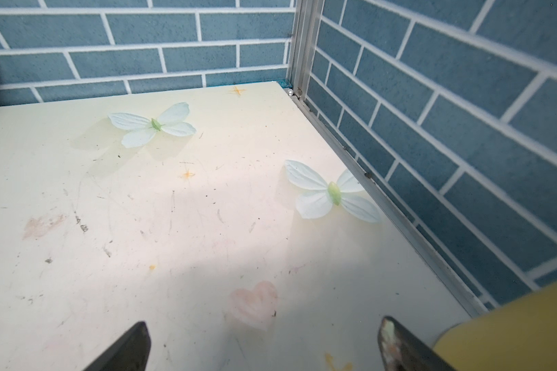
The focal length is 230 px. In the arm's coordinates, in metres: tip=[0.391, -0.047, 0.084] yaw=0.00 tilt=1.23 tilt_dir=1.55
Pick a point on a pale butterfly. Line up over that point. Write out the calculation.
Pale butterfly: at (314, 203)
Going straight down, the gripper lands at: (249, 363)
Offset right in the picture ≈ 0.067 m
Offset up in the picture ≈ 0.135 m
Picture right, in the arm's axes = (cos(yaw), sin(yaw)) = (cos(0.00), sin(0.00)) = (1.000, 0.000)
Picture up, in the arm's axes = (-sin(yaw), cos(yaw)) = (0.000, 1.000)
Move = offset right × picture right + offset up × picture up = 0.067 × (1.000, 0.000) + 0.135 × (0.000, 1.000) = (0.067, 0.135) m
Target = tip + move = (0.391, -0.047) + (0.067, 0.135) = (0.458, 0.088) m
Distance to move = √(0.067² + 0.135²) = 0.151 m
Already lined up (within 0.02 m)? 0.151 ≥ 0.02, so no
